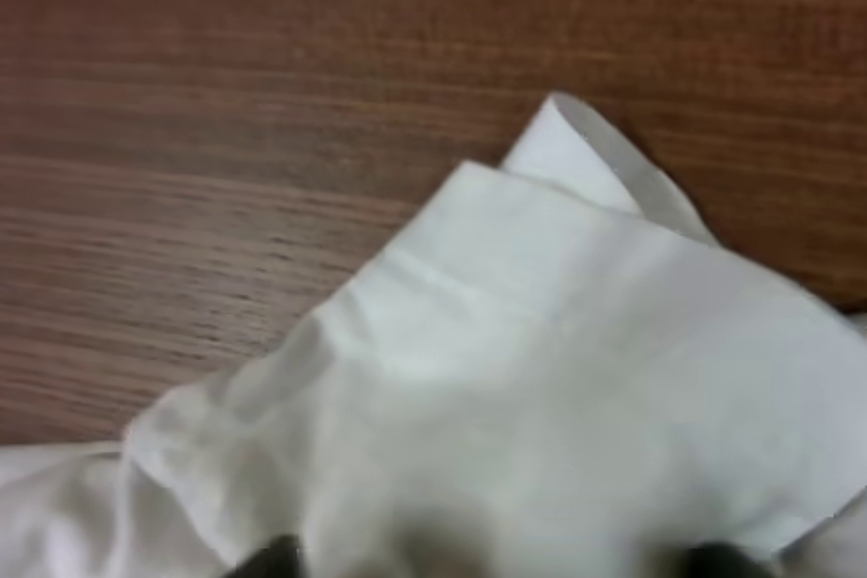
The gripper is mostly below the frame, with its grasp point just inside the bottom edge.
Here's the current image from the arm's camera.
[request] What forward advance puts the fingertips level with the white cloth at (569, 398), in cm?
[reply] 2.7
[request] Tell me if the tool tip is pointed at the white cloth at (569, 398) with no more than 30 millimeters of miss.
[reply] yes
